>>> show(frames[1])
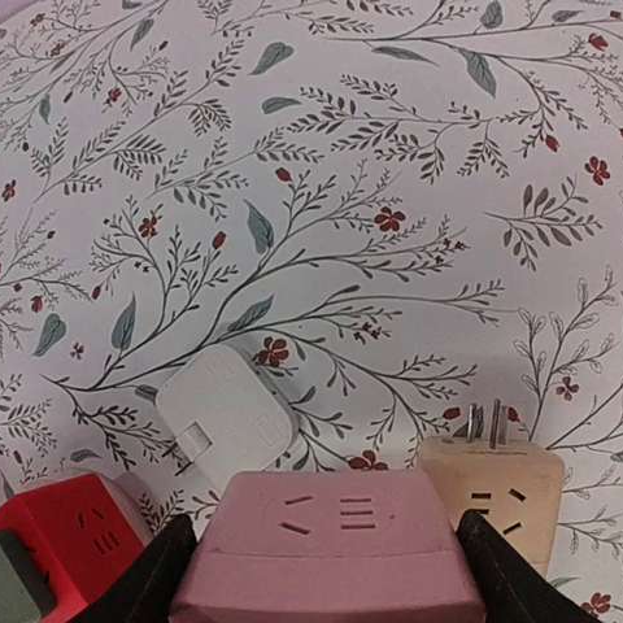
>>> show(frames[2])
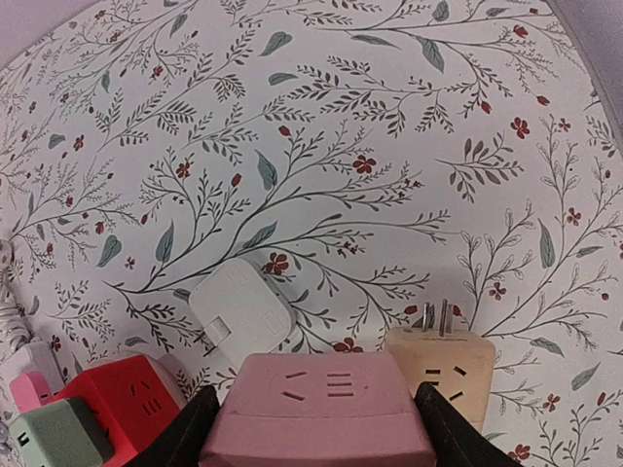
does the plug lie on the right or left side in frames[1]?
Right.
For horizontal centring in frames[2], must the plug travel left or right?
Left.
